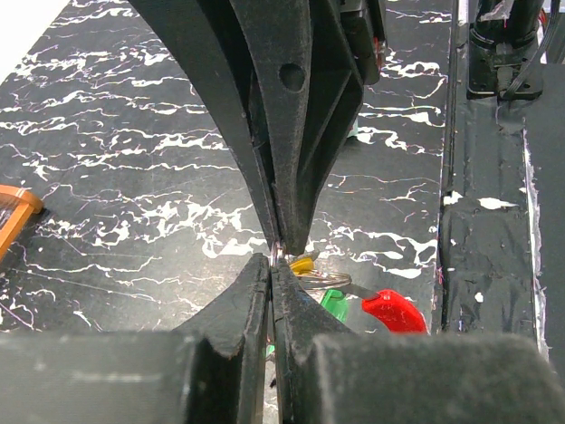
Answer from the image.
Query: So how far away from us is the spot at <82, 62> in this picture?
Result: 63.0 centimetres
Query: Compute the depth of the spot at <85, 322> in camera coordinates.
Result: 37.0 centimetres
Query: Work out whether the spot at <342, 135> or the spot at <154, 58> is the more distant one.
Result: The spot at <154, 58>
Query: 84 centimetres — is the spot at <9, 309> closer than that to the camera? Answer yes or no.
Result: Yes
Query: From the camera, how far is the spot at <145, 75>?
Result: 56.9 centimetres
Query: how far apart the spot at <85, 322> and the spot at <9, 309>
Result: 9.9 centimetres
